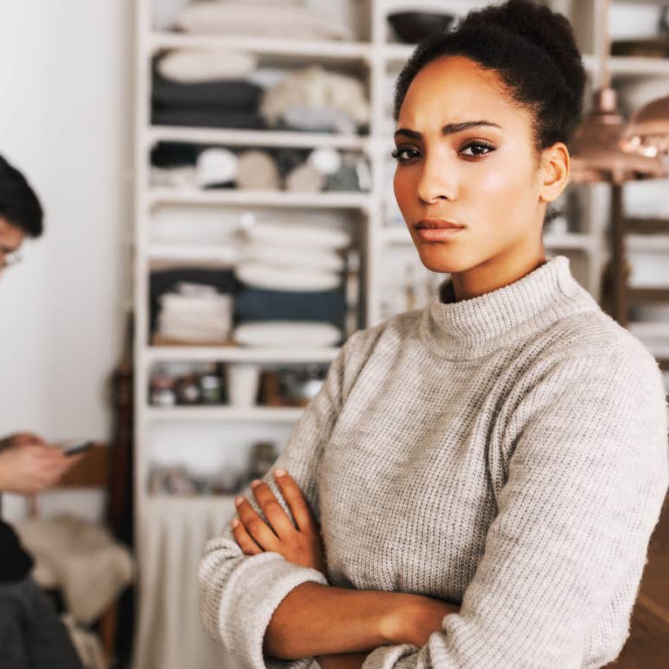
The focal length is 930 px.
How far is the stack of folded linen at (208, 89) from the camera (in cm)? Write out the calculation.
Edge pixels: (151, 89), (263, 89)
Real size ≈ 39.3 cm
Apparent size = 263 - 151 = 112 px
Depth = focal length * real size / apparent size = 930 * 39.3 / 112 = 326.3 cm
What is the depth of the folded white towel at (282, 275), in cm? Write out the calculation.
Edge pixels: (234, 273), (341, 283)
Real size ≈ 38.5 cm
Apparent size = sqrt((341 - 234)^2 + (283 - 273)^2) = 107 px
Depth = focal length * real size / apparent size = 930 * 38.5 / 107 = 334.6 cm
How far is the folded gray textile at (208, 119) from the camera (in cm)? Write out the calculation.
Edge pixels: (151, 116), (262, 120)
Real size ≈ 38.9 cm
Apparent size = sqrt((262 - 151)^2 + (120 - 116)^2) = 111 px
Depth = focal length * real size / apparent size = 930 * 38.9 / 111 = 325.9 cm
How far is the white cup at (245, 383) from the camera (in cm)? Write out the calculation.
Edge pixels: (243, 363), (243, 408)
Real size ≈ 16.1 cm
Apparent size = 408 - 363 = 45 px
Depth = focal length * real size / apparent size = 930 * 16.1 / 45 = 332.7 cm
